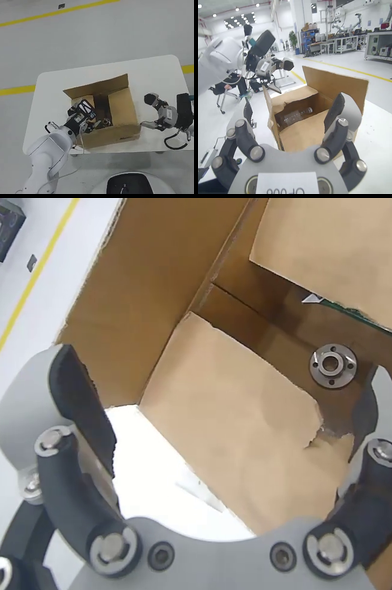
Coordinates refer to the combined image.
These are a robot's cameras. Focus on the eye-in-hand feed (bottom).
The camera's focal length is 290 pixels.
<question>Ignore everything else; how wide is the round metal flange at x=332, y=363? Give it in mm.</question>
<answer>57 mm.</answer>
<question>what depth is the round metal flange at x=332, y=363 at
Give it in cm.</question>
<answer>36.2 cm.</answer>
